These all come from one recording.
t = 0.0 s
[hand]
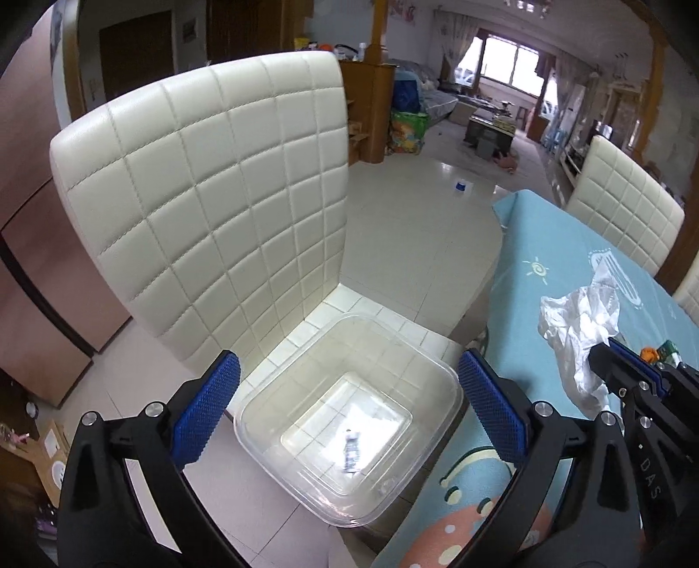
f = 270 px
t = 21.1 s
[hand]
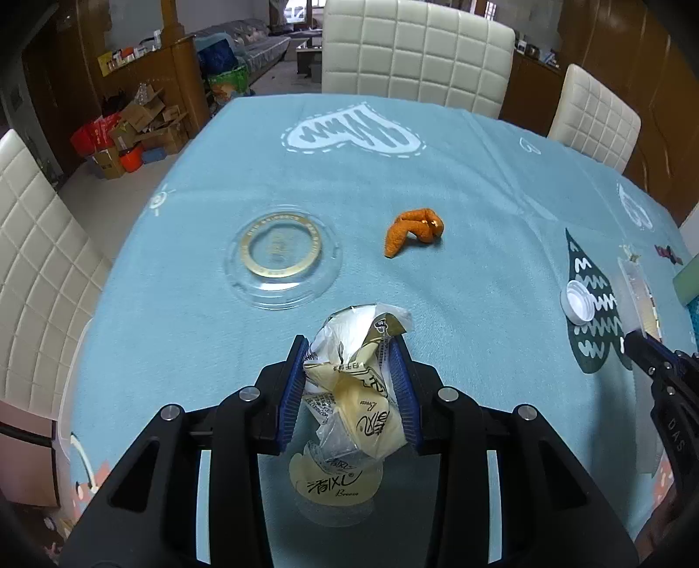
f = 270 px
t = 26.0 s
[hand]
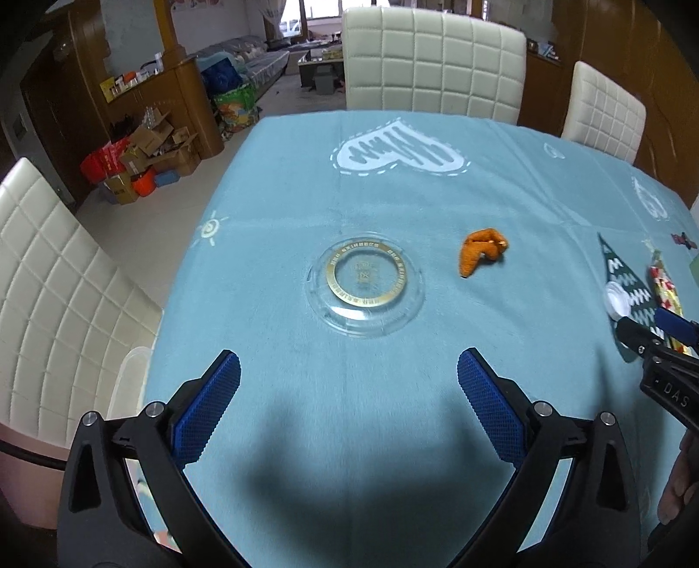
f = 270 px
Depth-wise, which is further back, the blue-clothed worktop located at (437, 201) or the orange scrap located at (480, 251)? blue-clothed worktop
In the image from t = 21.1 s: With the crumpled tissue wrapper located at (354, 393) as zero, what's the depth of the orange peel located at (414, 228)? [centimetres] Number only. 9.6
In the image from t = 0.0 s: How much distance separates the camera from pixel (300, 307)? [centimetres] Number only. 54.5
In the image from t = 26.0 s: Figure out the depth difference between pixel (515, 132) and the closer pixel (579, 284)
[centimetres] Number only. 16.3
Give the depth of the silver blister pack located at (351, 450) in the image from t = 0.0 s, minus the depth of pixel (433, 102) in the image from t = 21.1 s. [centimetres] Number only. -7.0
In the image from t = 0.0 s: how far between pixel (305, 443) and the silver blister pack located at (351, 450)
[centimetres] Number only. 8.0
